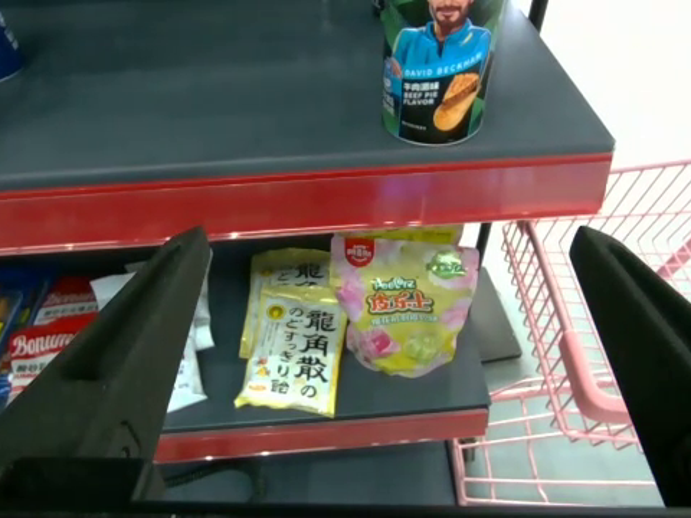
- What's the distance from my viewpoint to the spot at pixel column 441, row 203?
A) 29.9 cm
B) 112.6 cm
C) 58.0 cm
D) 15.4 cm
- A
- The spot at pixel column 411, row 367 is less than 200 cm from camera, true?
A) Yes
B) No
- A
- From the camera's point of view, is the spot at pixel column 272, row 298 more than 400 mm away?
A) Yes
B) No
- A
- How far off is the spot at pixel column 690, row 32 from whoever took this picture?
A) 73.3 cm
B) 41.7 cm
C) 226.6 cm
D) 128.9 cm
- C
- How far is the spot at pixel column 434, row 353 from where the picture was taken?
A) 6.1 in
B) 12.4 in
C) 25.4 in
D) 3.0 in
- C
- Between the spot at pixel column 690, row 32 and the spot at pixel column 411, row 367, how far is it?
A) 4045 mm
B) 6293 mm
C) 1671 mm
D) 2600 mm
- D
